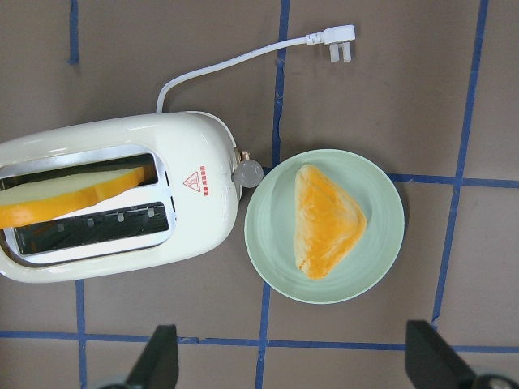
### The red warning triangle is on the left or the right of the end effector? Reply in plain English.
Relative to my fingers, the red warning triangle is on my left.

### The rounded white plastic two-slot toaster at (175, 216) is on the left or the right of the end effector? Reply in plain English.
Relative to my fingers, the rounded white plastic two-slot toaster at (175, 216) is on my left.

### Robot, how far are your fingertips from the pale green round plate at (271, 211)? (Unit: mm) Reply in plain English.
Measured at the fingertips, my distance to the pale green round plate is 319 mm.

### Given the gripper's current pointing direction, how far ahead of the fingertips is the red warning triangle? (Unit: mm) Reply in plain English.
Along where the gripper points, the separation between its tips and the red warning triangle is 156 mm.

### remaining gripper advance to the rounded white plastic two-slot toaster at (175, 216)? (Unit: mm) Reply in plain English.
The approach-axis offset between the TCP and the rounded white plastic two-slot toaster at (175, 216) is 163 mm.

### Does pointing the jaws straight at the rounded white plastic two-slot toaster at (175, 216) require an upward or a downward shift in the gripper camera image? Reply in plain English.
As shown by the wrist cam, the gripper reaches the rounded white plastic two-slot toaster at (175, 216) in aim by moving up.

